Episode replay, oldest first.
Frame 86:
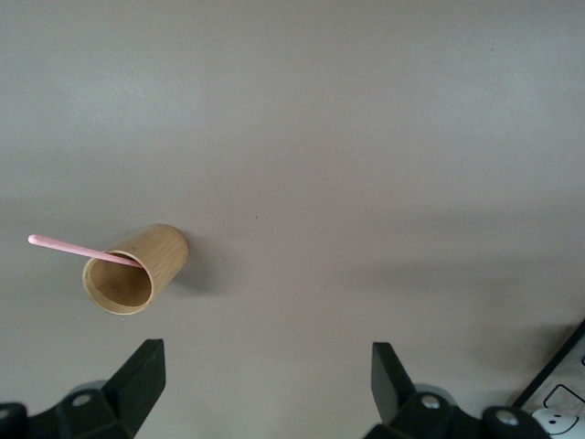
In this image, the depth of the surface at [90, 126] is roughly 0.48 m.
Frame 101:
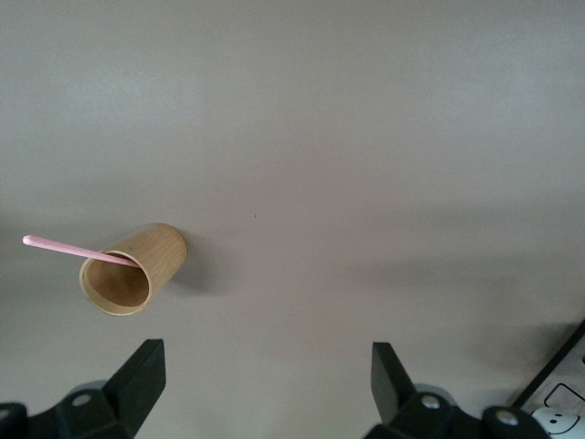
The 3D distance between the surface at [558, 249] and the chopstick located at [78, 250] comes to 0.62 m.
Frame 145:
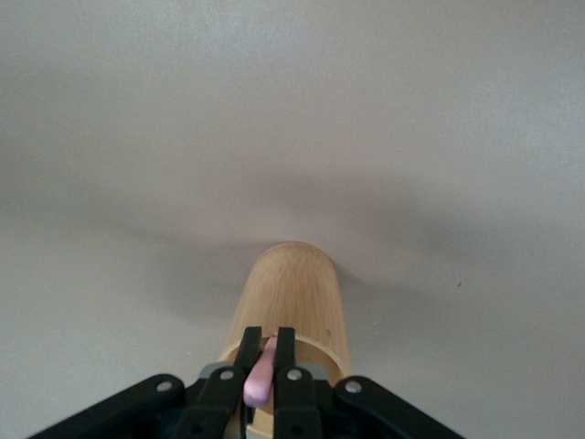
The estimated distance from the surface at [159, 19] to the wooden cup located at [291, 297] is 0.22 m.
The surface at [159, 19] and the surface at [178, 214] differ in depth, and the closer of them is the surface at [159, 19].
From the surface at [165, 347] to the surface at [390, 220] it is 0.25 m.
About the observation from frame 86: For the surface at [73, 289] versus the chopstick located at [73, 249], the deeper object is the surface at [73, 289].
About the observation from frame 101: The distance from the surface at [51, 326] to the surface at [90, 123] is 0.33 m.
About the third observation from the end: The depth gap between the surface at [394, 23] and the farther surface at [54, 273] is 0.09 m.
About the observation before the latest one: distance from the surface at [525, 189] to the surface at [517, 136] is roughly 0.07 m
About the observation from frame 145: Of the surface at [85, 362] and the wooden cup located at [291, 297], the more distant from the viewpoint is the surface at [85, 362].
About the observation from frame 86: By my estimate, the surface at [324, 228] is 0.51 m from the camera.
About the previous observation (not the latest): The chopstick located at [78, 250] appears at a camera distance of 0.35 m.
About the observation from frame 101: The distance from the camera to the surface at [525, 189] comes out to 0.49 m.
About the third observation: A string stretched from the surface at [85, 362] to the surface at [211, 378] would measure 0.33 m.
